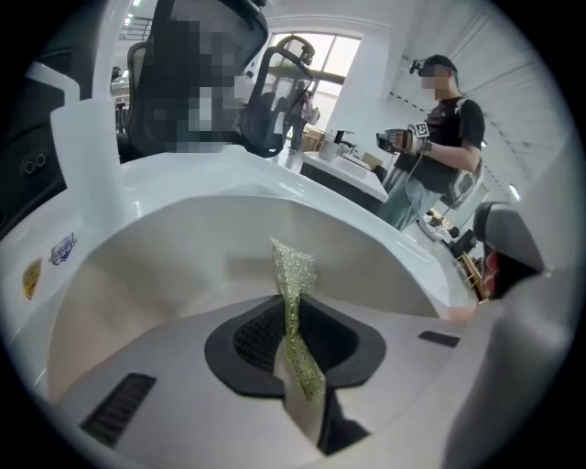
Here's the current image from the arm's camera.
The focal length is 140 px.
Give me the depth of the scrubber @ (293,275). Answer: 0.107 m.
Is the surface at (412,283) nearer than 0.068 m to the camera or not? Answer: No.
